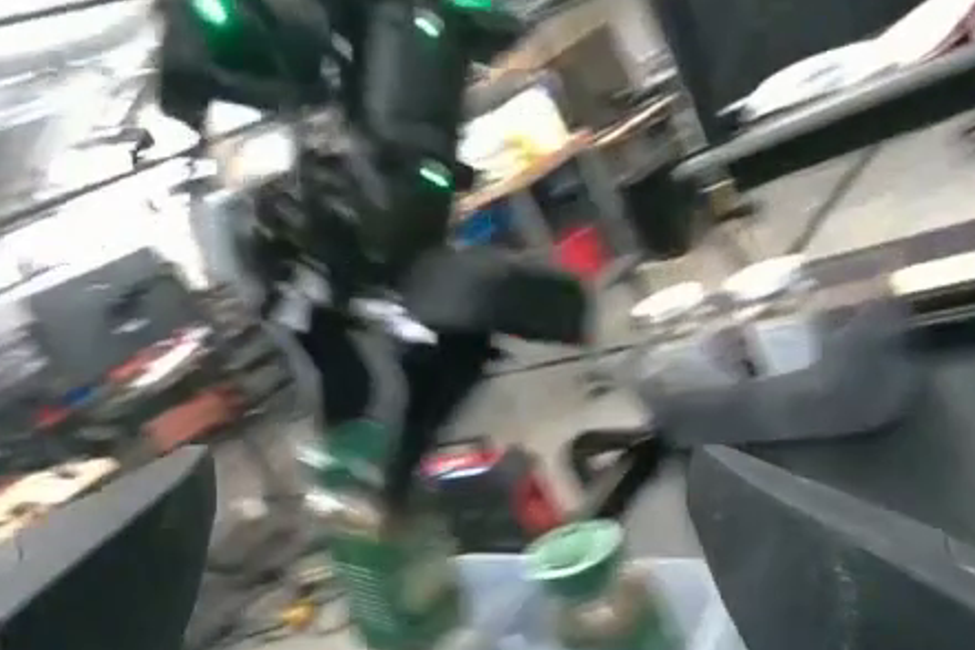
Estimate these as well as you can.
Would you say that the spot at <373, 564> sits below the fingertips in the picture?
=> yes
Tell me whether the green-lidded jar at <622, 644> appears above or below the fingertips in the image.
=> below
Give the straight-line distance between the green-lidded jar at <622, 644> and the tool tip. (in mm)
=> 261 mm
